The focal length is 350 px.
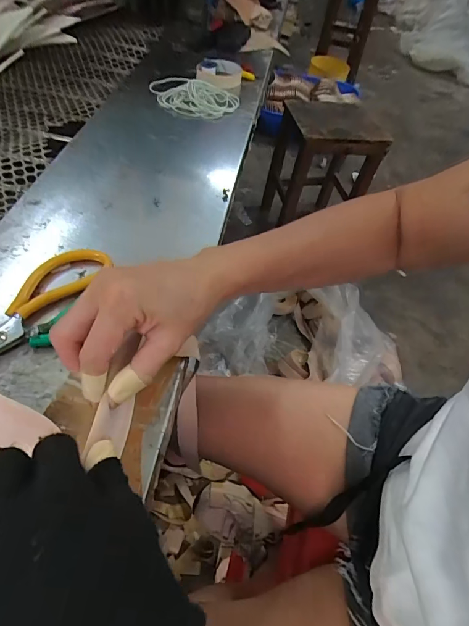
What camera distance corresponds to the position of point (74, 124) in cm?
54.0

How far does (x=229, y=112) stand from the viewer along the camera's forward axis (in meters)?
0.573

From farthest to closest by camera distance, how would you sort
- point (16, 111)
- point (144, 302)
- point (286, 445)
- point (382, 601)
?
point (16, 111) → point (286, 445) → point (382, 601) → point (144, 302)

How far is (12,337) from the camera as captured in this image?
0.294 metres

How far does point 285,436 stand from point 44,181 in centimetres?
41.9

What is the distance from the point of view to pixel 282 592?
0.372 m

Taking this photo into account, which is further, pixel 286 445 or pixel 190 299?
pixel 286 445

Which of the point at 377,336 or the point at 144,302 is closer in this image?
the point at 144,302

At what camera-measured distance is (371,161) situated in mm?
1267

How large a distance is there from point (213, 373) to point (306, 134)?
30.17 inches

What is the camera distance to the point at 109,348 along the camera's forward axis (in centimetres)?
22.7

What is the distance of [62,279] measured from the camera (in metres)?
0.349

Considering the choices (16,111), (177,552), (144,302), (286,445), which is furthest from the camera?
(177,552)

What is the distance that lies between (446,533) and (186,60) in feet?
2.715

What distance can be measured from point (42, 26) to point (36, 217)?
44.1cm

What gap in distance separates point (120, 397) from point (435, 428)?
261 millimetres

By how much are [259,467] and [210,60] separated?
69.7 cm

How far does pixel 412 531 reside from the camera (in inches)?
10.43

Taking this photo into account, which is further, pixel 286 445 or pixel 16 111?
pixel 16 111

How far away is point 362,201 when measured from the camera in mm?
321

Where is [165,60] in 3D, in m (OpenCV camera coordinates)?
(-0.137, -0.501, 0.705)

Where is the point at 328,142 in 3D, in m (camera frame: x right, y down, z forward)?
(0.289, -0.524, 1.090)

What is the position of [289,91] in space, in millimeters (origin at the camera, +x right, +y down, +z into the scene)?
(275, -1113, 1785)
